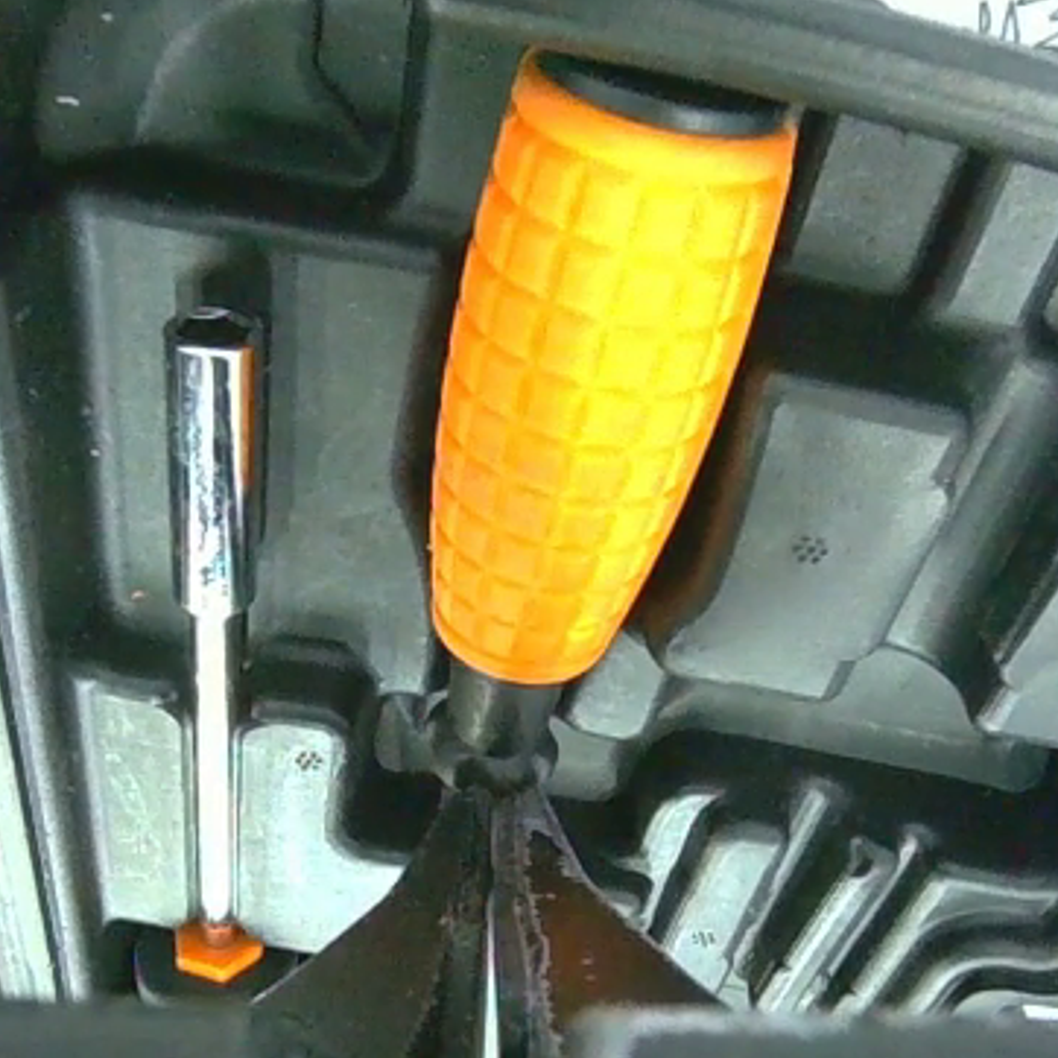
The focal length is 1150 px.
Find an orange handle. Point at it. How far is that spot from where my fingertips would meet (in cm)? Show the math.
Where the fingertips would meet: at (493, 805), depth ≈ 14.9 cm
Orange handle: at (621, 246), depth ≈ 9.4 cm
Forward = object depth − fingertip depth = 9.4 − 14.9 = -5.5 cm
Right of the fingertips ≈ 1.1 cm
Down from the fingertips ≈ -5.3 cm
Straight-line distance = √(forward² + right² + down²) = √((-5.5)² + 1.1² + (-5.3)²) = 7.7 cm
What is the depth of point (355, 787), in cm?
15.4
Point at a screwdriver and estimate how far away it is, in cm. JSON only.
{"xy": [211, 343], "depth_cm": 11.1}
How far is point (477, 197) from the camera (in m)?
0.111
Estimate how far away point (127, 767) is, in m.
0.148
